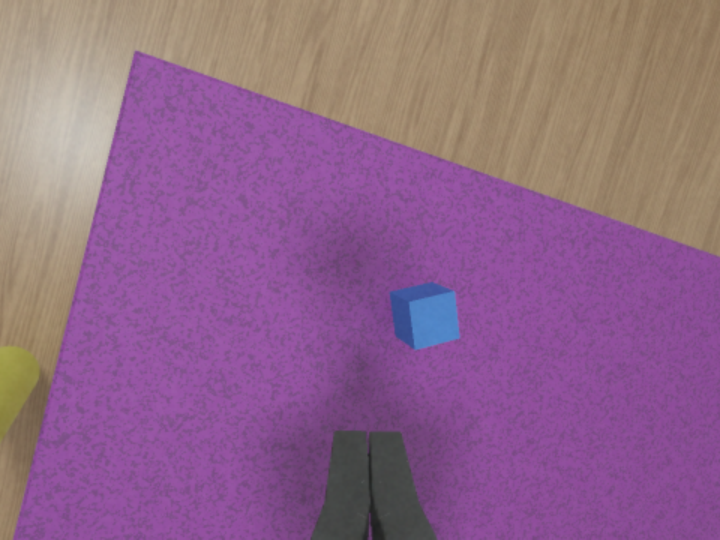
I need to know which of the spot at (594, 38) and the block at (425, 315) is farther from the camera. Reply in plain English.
For the spot at (594, 38) versus the block at (425, 315), the deeper object is the spot at (594, 38).
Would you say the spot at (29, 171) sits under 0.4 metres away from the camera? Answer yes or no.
no
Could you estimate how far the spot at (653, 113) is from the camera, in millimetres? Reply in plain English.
Measured from the camera, the spot at (653, 113) is 1269 millimetres away.
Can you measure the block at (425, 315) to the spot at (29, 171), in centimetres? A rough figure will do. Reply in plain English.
The real-world distance between the block at (425, 315) and the spot at (29, 171) is approximately 82 centimetres.
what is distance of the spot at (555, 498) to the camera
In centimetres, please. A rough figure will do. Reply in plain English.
The camera is separated from the spot at (555, 498) by 41 centimetres.
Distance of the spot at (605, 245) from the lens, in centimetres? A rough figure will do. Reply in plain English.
Looking through the camera, the spot at (605, 245) is about 38 centimetres away.
